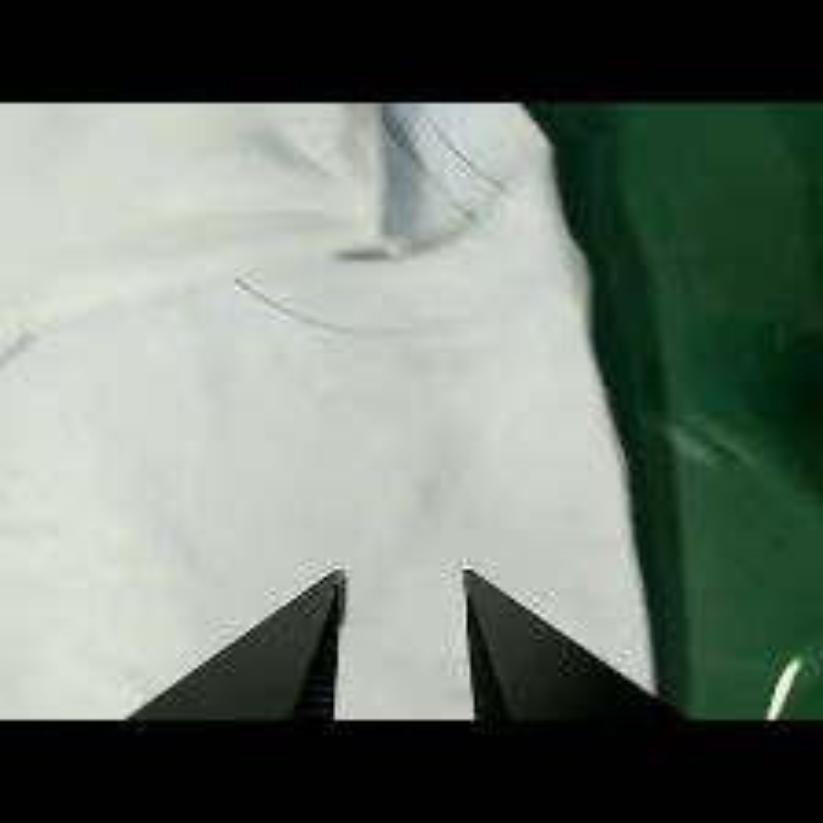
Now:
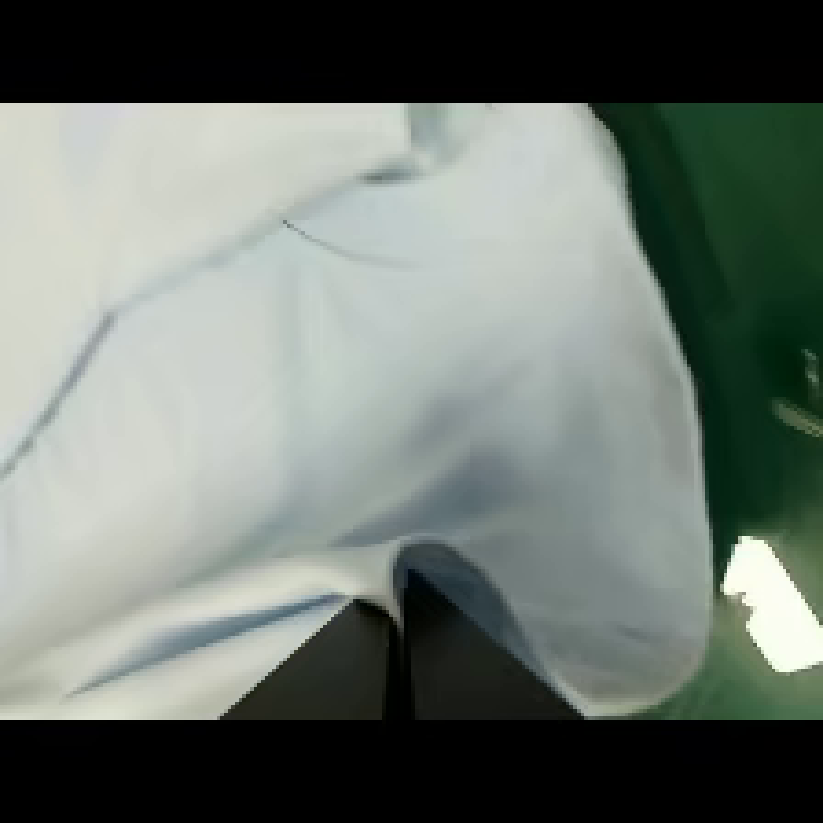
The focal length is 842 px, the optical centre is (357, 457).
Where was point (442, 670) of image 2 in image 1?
on the gripper
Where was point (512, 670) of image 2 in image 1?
on the gripper
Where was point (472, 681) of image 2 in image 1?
on the gripper
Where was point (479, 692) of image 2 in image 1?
on the gripper
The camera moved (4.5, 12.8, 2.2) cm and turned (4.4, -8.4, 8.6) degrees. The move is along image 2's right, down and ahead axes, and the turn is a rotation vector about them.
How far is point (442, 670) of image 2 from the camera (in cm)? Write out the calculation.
In image 1: it moves with the camera, so can't triangulate
Depth by eye ≈ 11.9 cm
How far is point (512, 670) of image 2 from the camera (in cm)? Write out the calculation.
In image 1: it moves with the camera, so can't triangulate
Depth by eye ≈ 11.8 cm
